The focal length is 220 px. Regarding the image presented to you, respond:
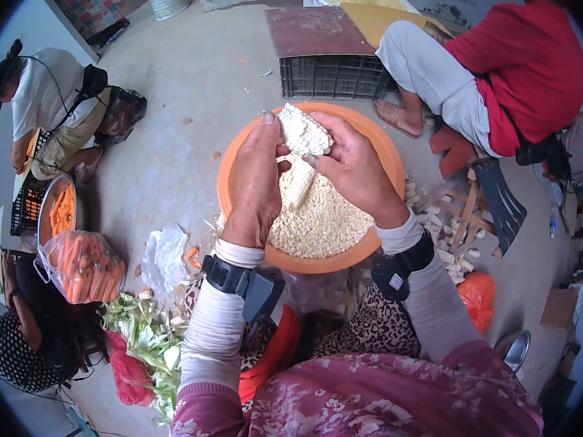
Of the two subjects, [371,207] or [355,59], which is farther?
[355,59]

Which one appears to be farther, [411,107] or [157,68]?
[157,68]

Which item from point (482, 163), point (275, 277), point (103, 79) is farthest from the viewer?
point (103, 79)

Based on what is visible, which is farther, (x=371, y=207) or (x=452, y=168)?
(x=452, y=168)

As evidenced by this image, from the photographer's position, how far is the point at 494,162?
0.514 meters

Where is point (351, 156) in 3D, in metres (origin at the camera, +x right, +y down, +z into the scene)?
(0.065, -0.067, 0.230)

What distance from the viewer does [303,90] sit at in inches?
32.35

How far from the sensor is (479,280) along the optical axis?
0.625m

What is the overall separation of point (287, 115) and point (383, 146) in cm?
43.3

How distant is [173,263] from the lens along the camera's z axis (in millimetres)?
739

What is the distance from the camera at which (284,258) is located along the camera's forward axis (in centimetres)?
60.7

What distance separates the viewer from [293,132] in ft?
0.800

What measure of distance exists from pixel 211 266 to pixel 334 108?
58.9 cm

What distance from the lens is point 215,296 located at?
9.29 inches

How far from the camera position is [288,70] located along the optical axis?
69.9 centimetres

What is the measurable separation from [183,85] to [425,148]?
46.42 inches

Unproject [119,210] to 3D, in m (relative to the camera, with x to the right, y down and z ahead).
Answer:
(-0.773, -0.033, 0.786)

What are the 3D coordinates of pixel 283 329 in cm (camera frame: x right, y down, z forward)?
(-1.6, 23.0, 42.6)

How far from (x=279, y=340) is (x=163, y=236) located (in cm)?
61.1

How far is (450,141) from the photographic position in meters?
0.647

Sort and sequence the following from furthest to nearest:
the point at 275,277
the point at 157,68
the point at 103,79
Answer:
the point at 157,68
the point at 103,79
the point at 275,277

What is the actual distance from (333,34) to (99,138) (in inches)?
49.35

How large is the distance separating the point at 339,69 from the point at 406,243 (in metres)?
0.744
